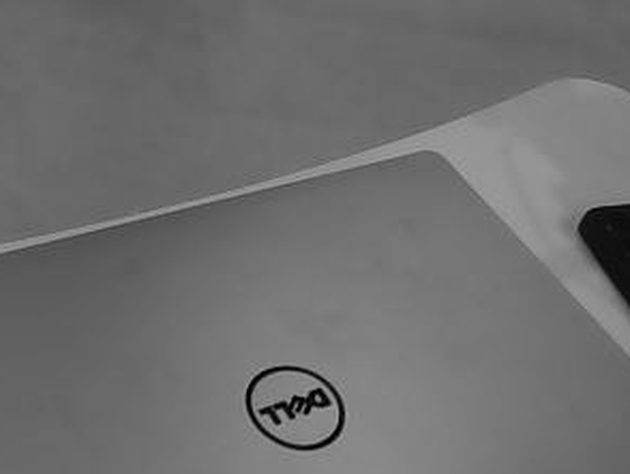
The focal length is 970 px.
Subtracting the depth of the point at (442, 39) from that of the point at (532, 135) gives -138.6 cm.
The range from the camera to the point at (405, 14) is 200.6 cm.
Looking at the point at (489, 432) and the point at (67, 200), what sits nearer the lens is the point at (489, 432).
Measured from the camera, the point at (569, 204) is 55.2 cm away.
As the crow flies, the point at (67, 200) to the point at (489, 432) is 110.3 cm.
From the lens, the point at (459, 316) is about 43.8 cm away.
